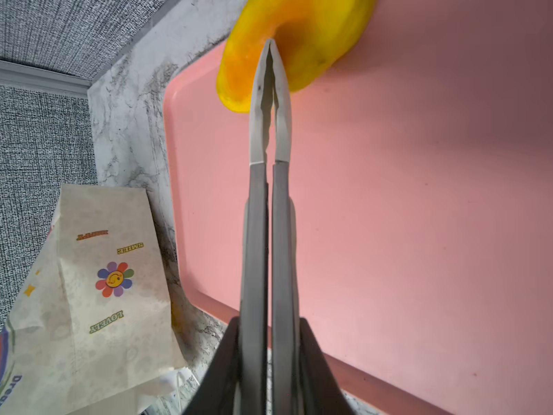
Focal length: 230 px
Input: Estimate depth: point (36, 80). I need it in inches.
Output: I'd say 19.3 inches.
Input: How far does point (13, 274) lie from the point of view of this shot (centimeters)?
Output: Close to 53.3 centimeters.
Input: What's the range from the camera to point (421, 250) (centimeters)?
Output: I'd estimate 14.4 centimeters.
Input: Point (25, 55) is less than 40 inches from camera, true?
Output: Yes
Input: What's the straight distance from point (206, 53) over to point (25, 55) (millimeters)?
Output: Around 505 millimeters, point to point.
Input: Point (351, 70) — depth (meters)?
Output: Approximately 0.154 meters.
